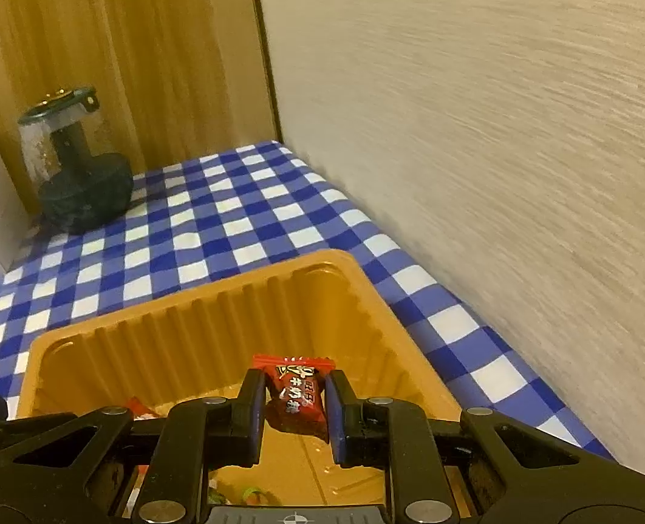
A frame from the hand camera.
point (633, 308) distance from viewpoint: 18.1 centimeters
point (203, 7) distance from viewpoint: 52.7 centimeters
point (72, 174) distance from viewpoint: 46.4 centimeters
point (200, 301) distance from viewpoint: 26.7 centimeters
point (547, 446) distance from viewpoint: 7.4 centimeters
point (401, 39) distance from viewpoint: 29.9 centimeters
